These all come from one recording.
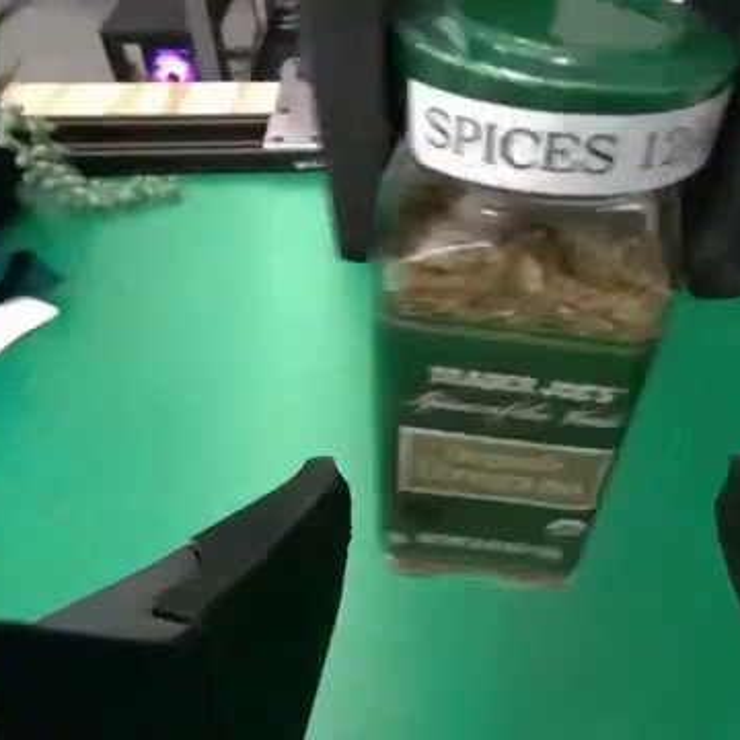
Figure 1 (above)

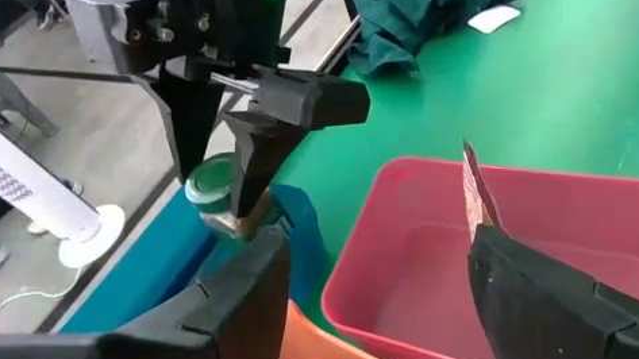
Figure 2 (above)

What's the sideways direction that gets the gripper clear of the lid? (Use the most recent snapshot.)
Right.
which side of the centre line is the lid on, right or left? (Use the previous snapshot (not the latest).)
Right.
